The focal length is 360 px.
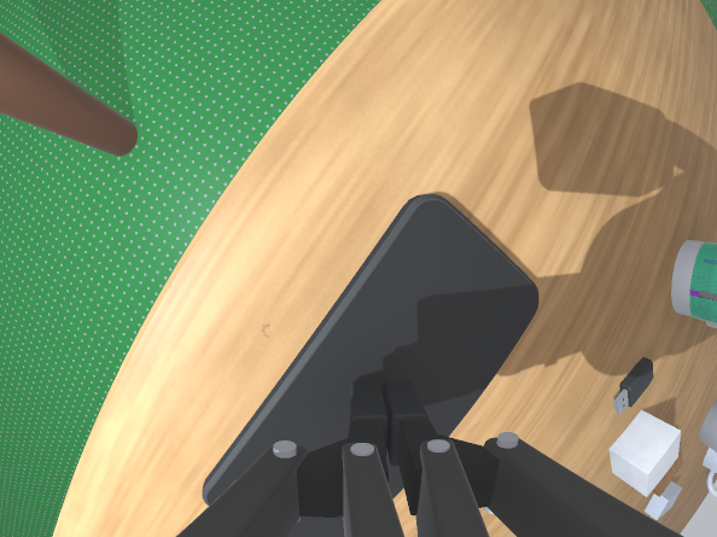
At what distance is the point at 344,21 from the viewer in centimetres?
76.3

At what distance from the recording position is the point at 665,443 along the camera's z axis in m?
0.149

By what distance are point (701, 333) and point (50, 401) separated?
1.306m

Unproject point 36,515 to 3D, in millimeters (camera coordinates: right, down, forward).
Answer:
(-1174, 948, 710)

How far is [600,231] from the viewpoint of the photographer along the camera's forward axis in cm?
14.2

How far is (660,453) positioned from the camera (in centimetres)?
14.7

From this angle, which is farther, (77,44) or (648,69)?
(77,44)

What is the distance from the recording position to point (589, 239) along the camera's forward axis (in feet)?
0.461

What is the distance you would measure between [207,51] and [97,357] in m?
0.819

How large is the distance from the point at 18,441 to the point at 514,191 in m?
1.396

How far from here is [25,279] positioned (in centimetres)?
64.9

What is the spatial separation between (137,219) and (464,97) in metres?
0.818

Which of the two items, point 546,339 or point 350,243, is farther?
point 546,339

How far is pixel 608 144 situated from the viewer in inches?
5.42

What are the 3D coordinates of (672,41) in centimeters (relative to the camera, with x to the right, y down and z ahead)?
(23.2, -16.0, 15.1)

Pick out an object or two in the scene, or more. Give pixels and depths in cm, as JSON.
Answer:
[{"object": "block", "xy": [645, 451], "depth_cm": 15.6}, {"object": "plug", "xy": [634, 385], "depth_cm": 15.8}, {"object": "phone", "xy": [395, 327], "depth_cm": 11.2}]

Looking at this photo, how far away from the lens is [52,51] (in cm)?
56.9
